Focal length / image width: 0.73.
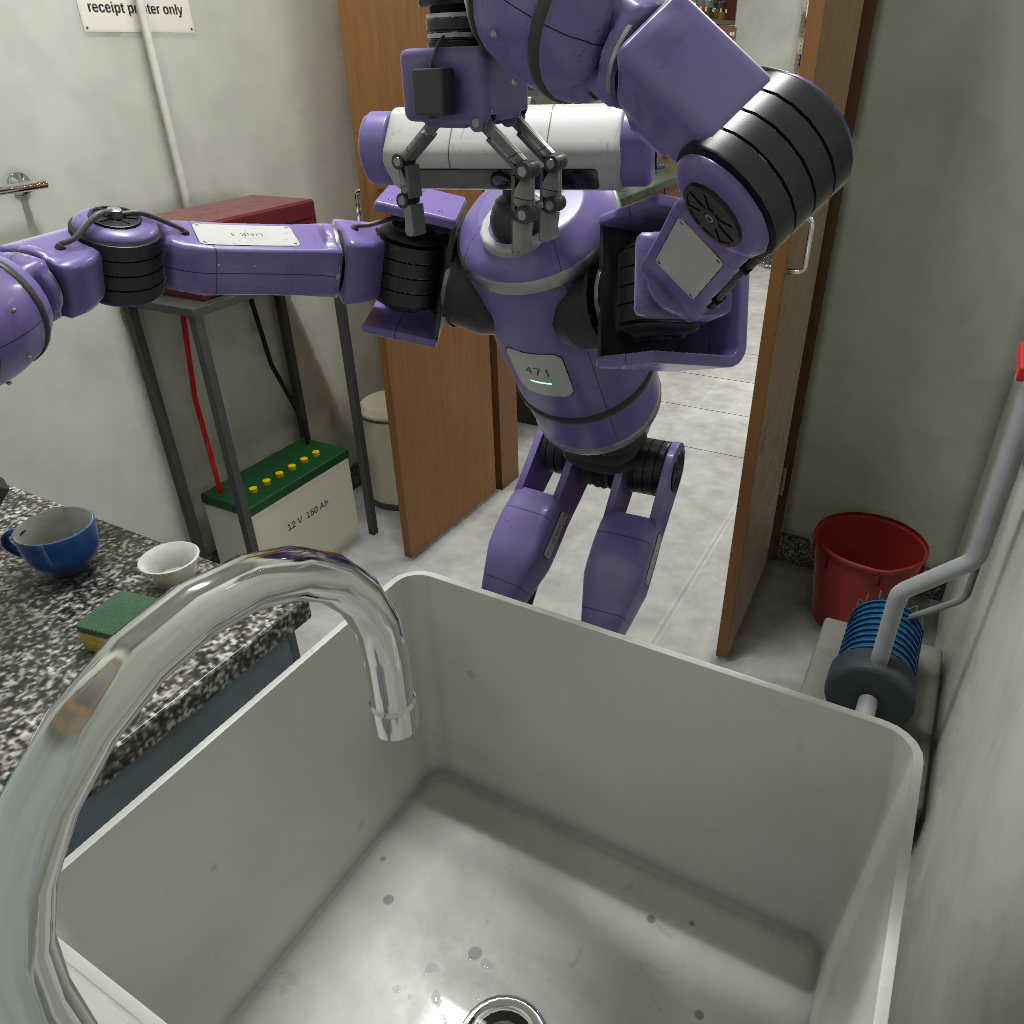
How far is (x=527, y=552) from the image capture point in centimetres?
134.9

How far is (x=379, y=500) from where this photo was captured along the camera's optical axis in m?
2.71

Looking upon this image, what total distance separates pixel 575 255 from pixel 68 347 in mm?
1432

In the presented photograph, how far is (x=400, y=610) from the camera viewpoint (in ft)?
2.94

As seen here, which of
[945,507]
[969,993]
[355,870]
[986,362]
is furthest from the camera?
[945,507]

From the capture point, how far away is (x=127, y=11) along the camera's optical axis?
1.73 metres

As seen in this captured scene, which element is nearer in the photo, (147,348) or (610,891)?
(610,891)

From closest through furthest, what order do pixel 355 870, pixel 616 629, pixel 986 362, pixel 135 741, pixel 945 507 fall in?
pixel 135 741 < pixel 355 870 < pixel 616 629 < pixel 986 362 < pixel 945 507

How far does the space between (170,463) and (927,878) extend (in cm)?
195.8

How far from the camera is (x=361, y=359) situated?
272.5 centimetres

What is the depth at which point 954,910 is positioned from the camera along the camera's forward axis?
910 mm

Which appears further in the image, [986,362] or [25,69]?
[986,362]

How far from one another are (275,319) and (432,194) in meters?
1.42

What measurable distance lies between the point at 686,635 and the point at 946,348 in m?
0.97

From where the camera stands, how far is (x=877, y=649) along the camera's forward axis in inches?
54.81

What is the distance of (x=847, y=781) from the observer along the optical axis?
71.5 centimetres

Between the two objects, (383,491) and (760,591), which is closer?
(760,591)

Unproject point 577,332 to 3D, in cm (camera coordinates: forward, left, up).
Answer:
(96.6, -8.3, 22.8)

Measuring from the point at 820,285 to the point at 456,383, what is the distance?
1079 mm

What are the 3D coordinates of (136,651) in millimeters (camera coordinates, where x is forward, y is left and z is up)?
(247, 122, -45)

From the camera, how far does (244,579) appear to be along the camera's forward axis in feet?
0.92

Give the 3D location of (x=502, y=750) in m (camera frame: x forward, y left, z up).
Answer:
(0.951, 0.012, -0.298)

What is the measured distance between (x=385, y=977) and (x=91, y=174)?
179.3 centimetres
